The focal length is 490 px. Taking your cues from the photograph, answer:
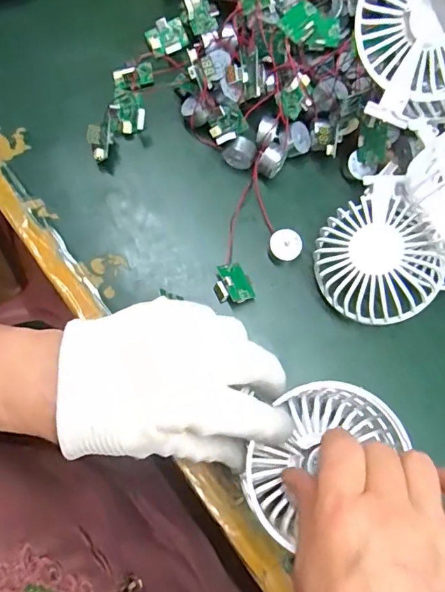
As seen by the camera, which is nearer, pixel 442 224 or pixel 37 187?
pixel 442 224

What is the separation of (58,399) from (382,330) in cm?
22.9

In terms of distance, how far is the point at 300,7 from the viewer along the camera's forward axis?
34.9 centimetres

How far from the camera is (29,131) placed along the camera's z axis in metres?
0.380

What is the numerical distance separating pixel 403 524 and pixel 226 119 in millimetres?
286

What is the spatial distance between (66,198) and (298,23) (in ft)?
0.690

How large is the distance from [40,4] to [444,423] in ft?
1.512

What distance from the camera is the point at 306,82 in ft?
1.175

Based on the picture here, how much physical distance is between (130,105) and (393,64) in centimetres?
18.7

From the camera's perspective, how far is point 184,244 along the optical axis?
36.0cm

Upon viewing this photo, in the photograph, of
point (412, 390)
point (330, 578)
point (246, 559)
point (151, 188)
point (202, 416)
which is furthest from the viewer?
point (151, 188)

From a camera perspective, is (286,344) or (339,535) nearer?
(339,535)

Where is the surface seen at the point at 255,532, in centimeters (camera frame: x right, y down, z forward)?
(2.1, 15.2, 30.7)

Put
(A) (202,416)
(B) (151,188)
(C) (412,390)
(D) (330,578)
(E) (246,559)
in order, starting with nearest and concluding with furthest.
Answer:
(D) (330,578) < (A) (202,416) < (E) (246,559) < (C) (412,390) < (B) (151,188)

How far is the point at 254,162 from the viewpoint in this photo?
36.7 centimetres

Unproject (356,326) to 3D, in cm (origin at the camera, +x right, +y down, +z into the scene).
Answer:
(9.7, 2.2, 34.7)

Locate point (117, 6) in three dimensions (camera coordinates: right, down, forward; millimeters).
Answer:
(-85, -237, 408)

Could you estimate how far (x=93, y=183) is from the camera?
1.206 feet

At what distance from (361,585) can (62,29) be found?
0.439 m

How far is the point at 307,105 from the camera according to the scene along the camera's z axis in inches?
14.25

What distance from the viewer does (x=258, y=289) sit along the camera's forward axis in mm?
352

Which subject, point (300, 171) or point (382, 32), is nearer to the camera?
point (382, 32)

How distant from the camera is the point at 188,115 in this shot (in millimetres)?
375
